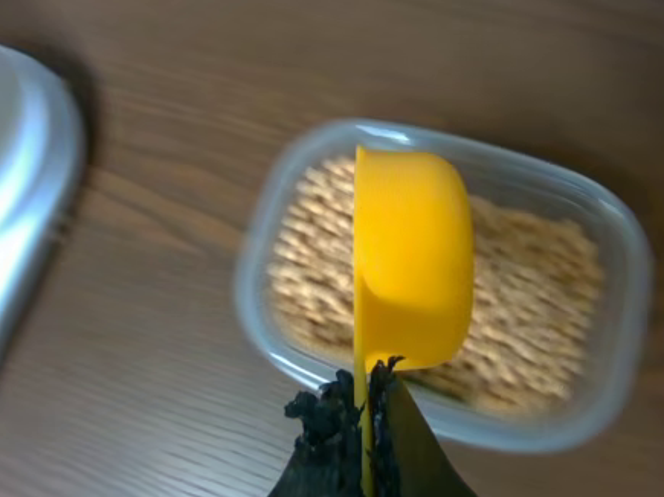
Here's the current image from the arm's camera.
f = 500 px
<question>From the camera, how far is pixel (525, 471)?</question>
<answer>9.7 inches</answer>
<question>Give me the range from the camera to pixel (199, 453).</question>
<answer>10.8 inches</answer>
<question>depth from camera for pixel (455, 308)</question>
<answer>4.6 inches</answer>
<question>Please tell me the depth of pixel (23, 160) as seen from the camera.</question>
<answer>11.3 inches</answer>
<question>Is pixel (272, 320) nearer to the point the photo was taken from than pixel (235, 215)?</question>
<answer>Yes</answer>
